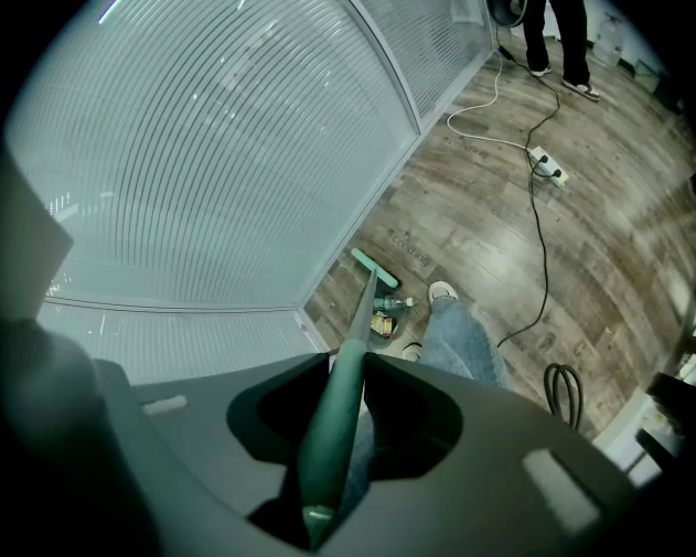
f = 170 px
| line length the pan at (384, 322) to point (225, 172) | 811 millimeters |
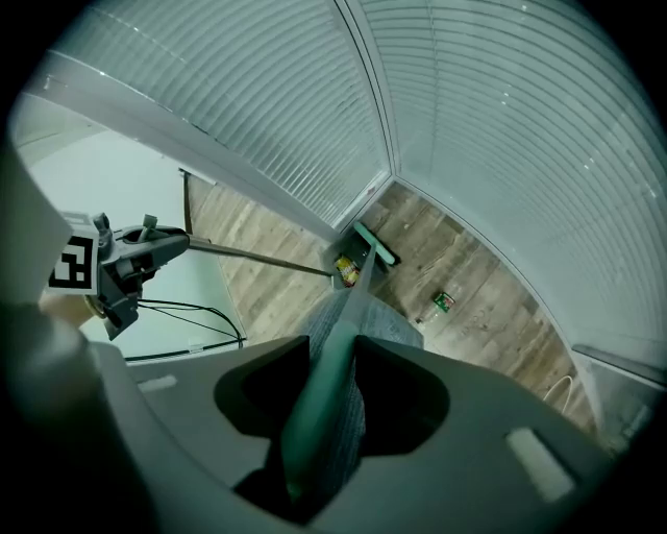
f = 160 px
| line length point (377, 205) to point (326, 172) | 342 millimeters |
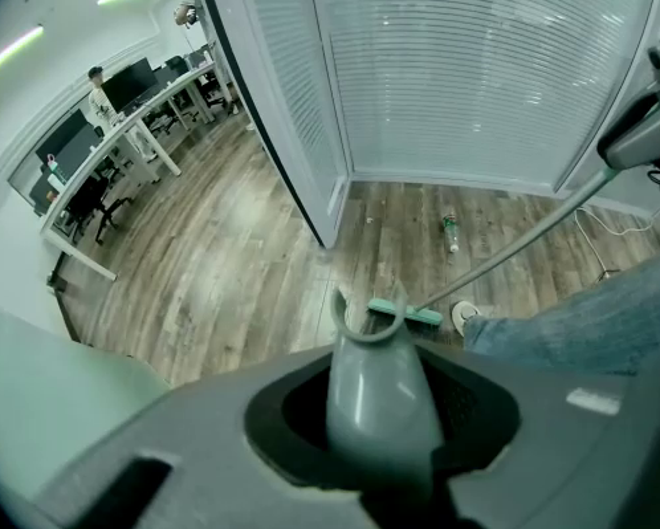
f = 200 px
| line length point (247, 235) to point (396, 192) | 848 millimeters |
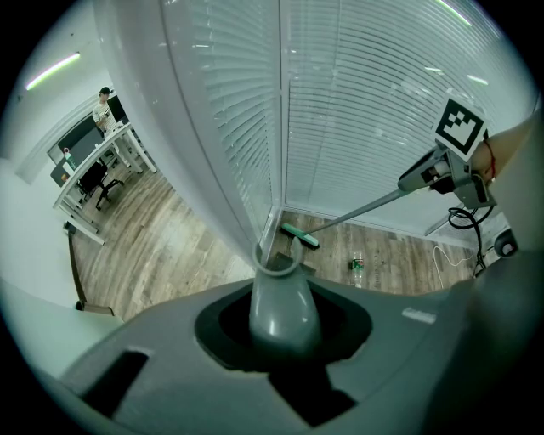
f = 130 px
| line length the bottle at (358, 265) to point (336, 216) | 352 millimeters |
